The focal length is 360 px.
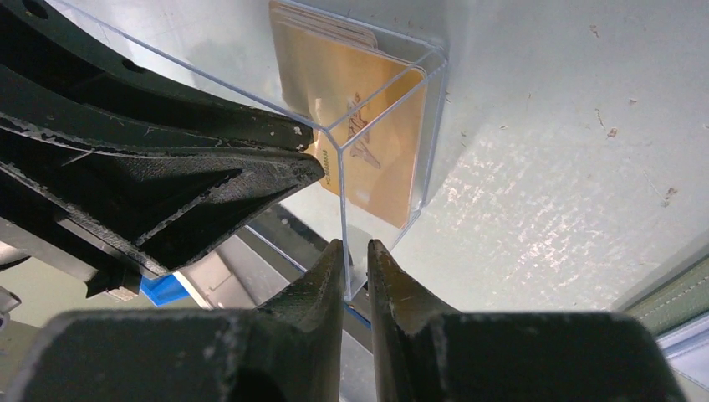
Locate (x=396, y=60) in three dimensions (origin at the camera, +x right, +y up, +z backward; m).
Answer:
(0.015, 0.054, -0.137)

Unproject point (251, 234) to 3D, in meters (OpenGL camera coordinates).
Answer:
(-0.119, -0.036, -0.403)

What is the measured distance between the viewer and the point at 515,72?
0.380 feet

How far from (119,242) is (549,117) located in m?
0.162

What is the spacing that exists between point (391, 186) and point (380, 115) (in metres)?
0.044

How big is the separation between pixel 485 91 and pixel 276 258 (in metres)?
0.316

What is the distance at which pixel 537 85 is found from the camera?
11.4 cm

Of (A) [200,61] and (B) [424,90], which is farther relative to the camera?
(A) [200,61]

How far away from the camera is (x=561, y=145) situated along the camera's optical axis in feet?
0.397

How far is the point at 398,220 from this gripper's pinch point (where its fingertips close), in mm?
55

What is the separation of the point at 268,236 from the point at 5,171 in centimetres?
26.6

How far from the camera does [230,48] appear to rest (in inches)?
8.26

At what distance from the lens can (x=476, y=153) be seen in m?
0.145

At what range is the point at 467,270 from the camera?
7.77 inches

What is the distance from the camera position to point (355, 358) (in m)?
0.432

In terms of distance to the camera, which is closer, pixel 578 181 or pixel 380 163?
pixel 578 181

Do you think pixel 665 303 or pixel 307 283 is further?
pixel 665 303

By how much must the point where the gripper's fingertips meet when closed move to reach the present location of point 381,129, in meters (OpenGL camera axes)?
(0.011, 0.048, -0.004)

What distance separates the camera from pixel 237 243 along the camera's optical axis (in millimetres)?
465

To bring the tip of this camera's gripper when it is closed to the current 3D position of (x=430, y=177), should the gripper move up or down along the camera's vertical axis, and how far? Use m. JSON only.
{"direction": "up", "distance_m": 0.029}

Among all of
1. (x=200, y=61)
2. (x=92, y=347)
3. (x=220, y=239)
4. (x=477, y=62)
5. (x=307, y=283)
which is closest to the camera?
(x=92, y=347)

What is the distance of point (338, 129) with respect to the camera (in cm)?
16.9

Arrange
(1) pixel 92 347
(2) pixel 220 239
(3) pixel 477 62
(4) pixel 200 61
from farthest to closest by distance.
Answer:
(4) pixel 200 61
(2) pixel 220 239
(3) pixel 477 62
(1) pixel 92 347

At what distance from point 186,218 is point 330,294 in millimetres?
95

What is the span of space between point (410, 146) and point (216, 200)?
8.6cm

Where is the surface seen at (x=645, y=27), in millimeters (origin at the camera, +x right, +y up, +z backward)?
(72, 44, -89)

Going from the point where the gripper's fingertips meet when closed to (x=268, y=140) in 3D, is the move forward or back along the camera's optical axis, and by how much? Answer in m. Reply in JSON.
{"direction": "forward", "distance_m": 0.020}
